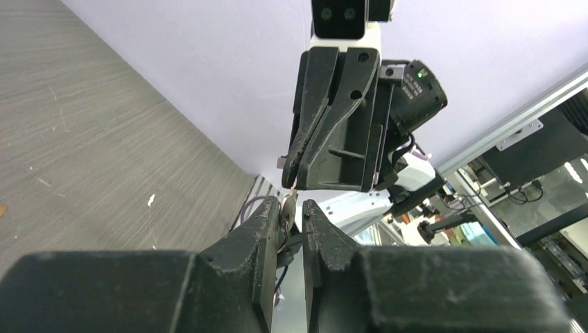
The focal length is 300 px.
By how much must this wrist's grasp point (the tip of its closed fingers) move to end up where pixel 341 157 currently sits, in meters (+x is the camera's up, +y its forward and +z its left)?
(0.025, 0.054, -0.035)

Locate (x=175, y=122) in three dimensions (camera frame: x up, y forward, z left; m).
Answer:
(0.108, 0.699, 0.276)

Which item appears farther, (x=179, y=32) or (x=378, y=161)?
(x=179, y=32)

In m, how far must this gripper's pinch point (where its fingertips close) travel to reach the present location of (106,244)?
0.37

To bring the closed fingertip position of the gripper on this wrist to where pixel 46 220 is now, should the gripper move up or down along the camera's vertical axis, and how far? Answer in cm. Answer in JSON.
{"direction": "down", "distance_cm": 4.8}

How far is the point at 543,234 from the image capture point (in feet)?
13.17

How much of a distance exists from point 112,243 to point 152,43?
1.597 feet

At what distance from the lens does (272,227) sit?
0.358 ft

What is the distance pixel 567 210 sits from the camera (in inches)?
155.84

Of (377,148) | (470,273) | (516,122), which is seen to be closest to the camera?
(470,273)

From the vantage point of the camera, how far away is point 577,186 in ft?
12.87

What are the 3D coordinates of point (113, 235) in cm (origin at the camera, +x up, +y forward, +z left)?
(-9.5, 42.4, 25.7)

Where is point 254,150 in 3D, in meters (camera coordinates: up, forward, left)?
(0.046, 0.787, 0.104)

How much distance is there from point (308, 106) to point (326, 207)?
36.1 cm

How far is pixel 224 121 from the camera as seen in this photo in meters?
0.76

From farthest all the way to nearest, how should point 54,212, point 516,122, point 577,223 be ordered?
1. point 577,223
2. point 516,122
3. point 54,212

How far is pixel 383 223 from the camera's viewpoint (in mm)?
1342

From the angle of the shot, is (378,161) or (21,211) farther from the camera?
(21,211)

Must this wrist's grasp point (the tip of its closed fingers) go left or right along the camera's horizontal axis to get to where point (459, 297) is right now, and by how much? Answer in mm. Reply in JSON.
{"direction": "right", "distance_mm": 20}

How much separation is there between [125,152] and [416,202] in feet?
1.77

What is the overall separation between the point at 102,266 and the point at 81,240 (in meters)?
0.45

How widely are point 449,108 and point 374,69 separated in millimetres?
562

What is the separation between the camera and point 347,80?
201 mm

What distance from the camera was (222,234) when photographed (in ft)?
1.94

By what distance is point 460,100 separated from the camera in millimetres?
663

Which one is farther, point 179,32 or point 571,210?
point 571,210

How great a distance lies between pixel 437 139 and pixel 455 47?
206 mm
